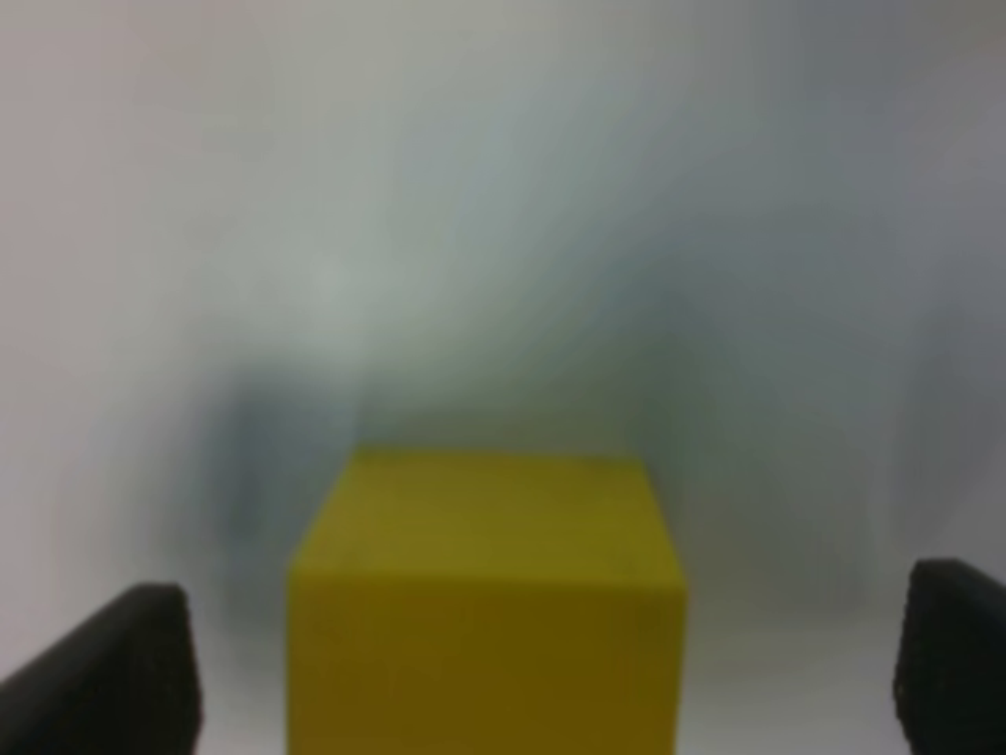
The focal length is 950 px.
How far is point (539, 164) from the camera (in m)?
0.123
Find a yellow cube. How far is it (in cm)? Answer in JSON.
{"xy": [489, 598], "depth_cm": 8.9}
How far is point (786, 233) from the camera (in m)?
0.125
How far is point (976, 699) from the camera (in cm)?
10.2
